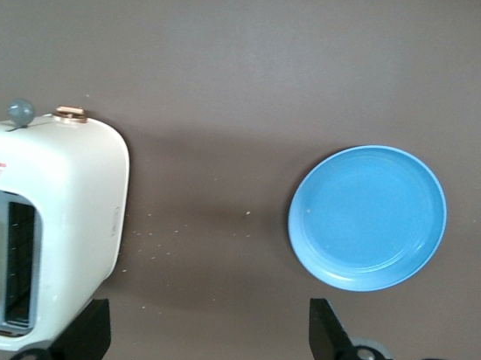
Horizontally, relative to the toaster, is the blue plate near x=367, y=211 left or right in the picture?

right

would the blue plate near x=367, y=211 travel farther from the camera or closer to it on its way to the toaster?

closer

Is the blue plate near x=367, y=211 narrower than a width of 10 centimetres?

No.

